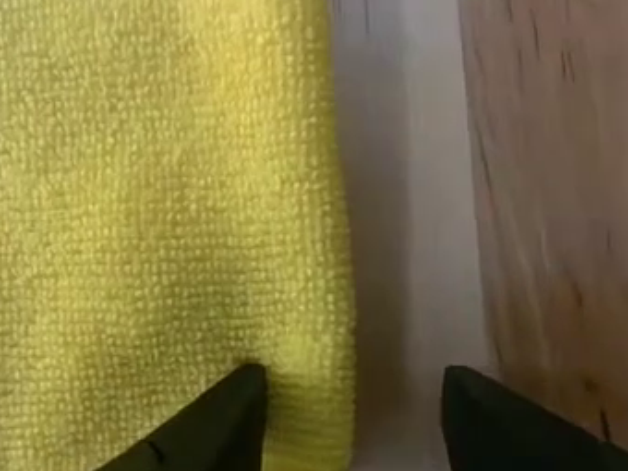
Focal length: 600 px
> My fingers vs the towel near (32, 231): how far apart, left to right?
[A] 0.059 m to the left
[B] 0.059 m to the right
A
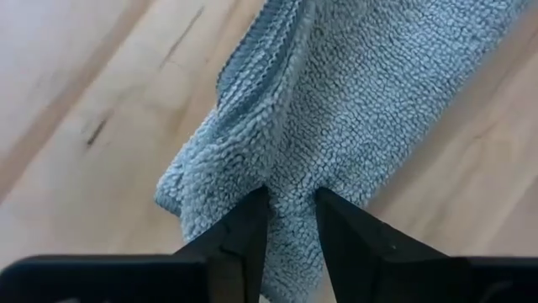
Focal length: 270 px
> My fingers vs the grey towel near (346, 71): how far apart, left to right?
0.019 m to the right.
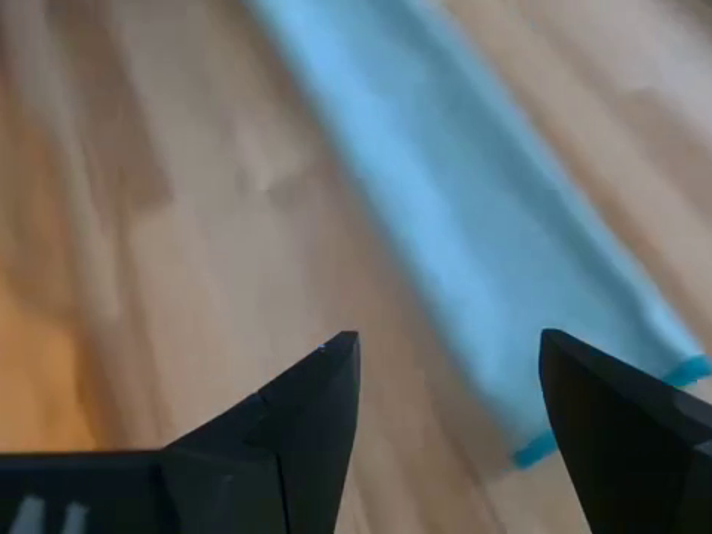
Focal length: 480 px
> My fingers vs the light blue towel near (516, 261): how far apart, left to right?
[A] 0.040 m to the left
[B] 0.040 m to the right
B
